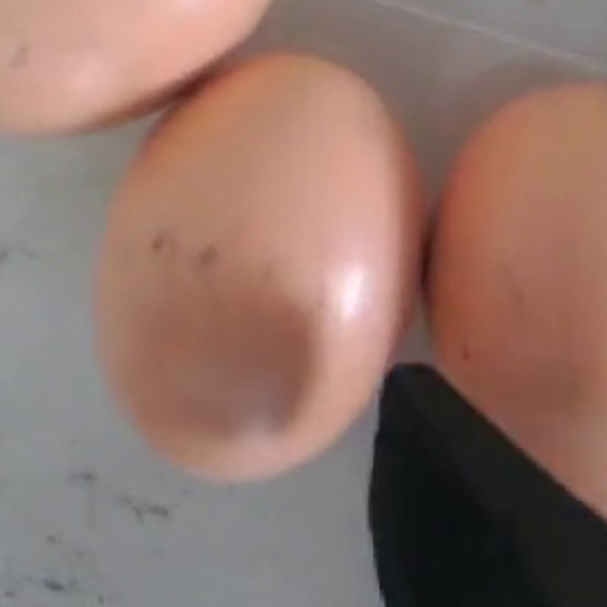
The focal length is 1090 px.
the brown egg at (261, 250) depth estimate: 13 cm.
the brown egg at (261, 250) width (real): 4 cm.
